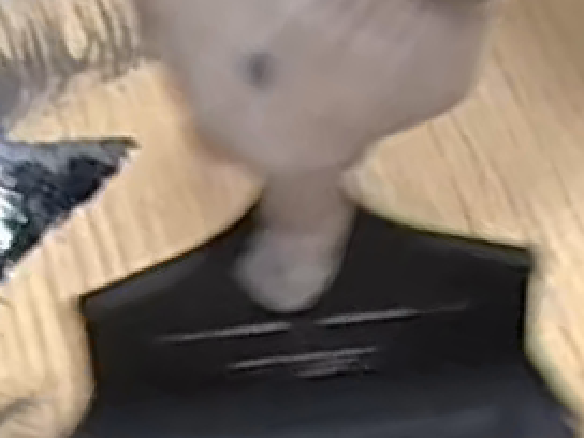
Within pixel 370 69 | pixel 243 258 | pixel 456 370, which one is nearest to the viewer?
pixel 370 69

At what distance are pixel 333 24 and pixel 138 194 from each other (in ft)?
0.656

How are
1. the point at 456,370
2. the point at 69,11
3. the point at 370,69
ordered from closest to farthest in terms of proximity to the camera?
the point at 370,69
the point at 456,370
the point at 69,11

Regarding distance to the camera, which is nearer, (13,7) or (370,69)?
(370,69)

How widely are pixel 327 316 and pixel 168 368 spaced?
5.8cm

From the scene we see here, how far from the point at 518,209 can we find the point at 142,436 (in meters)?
0.184

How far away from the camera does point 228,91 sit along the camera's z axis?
1.242ft

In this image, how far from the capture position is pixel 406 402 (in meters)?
0.489

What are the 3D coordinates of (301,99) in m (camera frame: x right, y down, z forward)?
(0.003, -0.033, 0.372)

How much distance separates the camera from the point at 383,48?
14.23 inches

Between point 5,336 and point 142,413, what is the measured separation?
7.2 centimetres

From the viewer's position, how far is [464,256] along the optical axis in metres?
0.471

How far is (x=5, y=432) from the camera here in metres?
0.481

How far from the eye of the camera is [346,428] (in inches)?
18.98

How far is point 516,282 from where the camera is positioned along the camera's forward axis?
1.569ft

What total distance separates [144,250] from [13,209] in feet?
0.186

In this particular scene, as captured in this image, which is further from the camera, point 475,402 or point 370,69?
point 475,402

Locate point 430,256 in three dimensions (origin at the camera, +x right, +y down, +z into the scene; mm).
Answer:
(48, 13, 469)

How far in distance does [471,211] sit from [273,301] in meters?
0.127

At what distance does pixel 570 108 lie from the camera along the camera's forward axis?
1.887 feet

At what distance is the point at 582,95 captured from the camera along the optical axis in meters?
0.578

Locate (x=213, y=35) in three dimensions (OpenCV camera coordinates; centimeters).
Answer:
(-2.2, -5.1, 37.5)

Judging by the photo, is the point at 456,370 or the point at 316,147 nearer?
the point at 316,147
